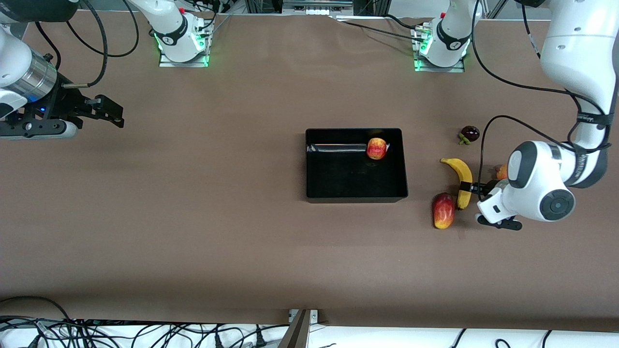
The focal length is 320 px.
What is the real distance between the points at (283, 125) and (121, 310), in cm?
79.6
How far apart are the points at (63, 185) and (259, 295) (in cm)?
78.6
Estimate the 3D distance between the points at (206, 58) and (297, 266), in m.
0.892
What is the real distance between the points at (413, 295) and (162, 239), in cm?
82.6
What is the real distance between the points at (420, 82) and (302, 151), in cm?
54.5
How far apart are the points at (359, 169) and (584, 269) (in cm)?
78.3
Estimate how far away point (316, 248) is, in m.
1.031
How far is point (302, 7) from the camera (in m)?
2.210
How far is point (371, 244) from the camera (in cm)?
103.6
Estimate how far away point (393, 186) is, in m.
1.098
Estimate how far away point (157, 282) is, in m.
0.995
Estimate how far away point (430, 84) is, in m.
1.227
